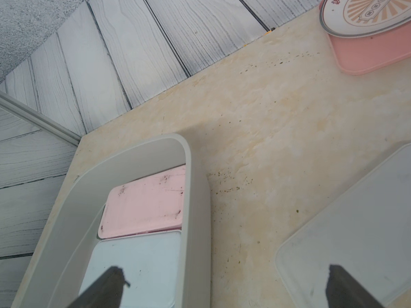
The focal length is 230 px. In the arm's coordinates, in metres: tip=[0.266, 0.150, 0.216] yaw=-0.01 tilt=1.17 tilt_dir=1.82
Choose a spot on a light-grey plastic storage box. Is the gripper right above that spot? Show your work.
Light-grey plastic storage box: at (198, 206)
Going straight down, the gripper lands at: (332, 301)
Offset right in the picture ≈ -0.134 m
Offset up in the picture ≈ 0.099 m
Picture right, in the arm's axes = (cos(yaw), sin(yaw)) = (cos(-0.01), sin(-0.01)) = (1.000, -0.010)
Picture up, in the arm's axes = (-sin(yaw), cos(yaw)) = (0.010, 1.000)
Move = offset right · picture right + offset up · picture up = -0.134 · (1.000, -0.010) + 0.099 · (0.010, 1.000) = (-0.133, 0.100) m
New position = tip + move = (0.266, 0.150) + (-0.133, 0.100) = (0.133, 0.250) m
Distance to move = √((-0.133)² + 0.100²) = 0.166 m
Lined up (within 0.02 m)? 0.166 ≥ 0.02, so no
